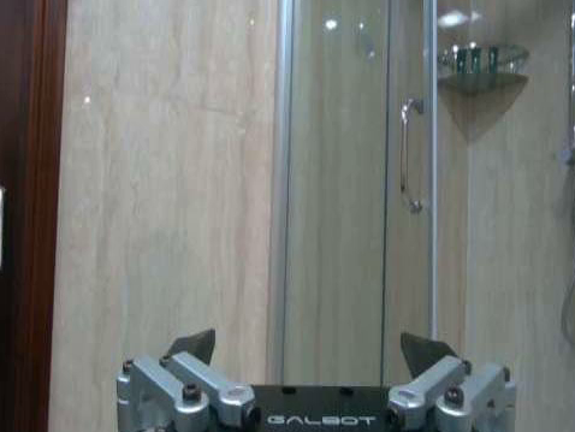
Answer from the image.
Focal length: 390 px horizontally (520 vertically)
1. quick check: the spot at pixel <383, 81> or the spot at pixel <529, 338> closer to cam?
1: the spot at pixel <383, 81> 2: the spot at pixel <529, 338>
1
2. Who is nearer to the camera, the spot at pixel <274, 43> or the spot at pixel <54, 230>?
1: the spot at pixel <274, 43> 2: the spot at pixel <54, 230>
2
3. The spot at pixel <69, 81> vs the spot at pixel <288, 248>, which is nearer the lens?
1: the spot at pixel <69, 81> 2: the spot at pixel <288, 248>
1
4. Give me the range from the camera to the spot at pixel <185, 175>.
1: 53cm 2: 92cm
2
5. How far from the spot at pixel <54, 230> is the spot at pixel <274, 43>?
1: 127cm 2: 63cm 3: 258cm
2
